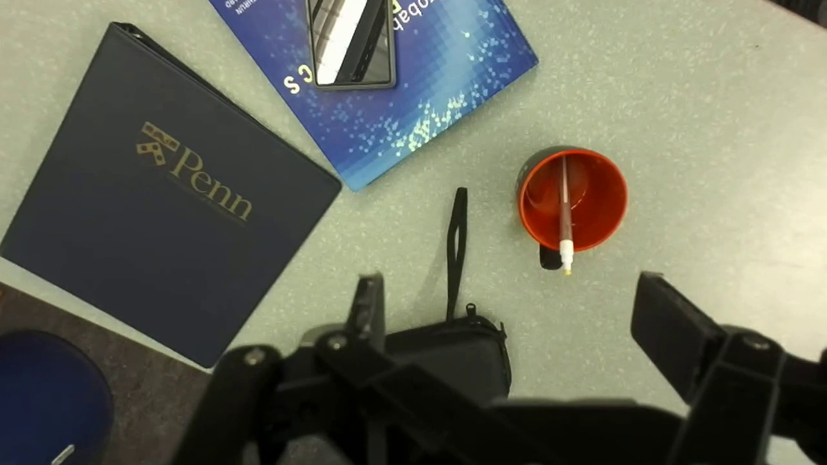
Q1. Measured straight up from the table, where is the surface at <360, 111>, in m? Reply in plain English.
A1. Its height is 0.033 metres.

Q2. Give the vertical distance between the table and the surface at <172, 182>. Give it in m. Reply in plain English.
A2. Its height is 0.018 metres.

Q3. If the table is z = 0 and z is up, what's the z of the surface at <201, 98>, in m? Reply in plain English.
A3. Its height is 0.017 metres.

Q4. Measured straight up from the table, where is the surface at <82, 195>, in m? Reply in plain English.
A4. It's 0.025 metres up.

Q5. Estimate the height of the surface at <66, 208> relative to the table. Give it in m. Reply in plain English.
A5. Its height is 0.026 metres.

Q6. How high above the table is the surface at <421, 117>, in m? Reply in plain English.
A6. Its height is 0.033 metres.

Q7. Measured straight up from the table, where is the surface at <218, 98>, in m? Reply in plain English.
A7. It's 0.016 metres up.

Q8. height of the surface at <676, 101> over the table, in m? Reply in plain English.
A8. Its height is 0.000 metres.

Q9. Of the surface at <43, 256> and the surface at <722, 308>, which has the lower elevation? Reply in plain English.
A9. It's the surface at <722, 308>.

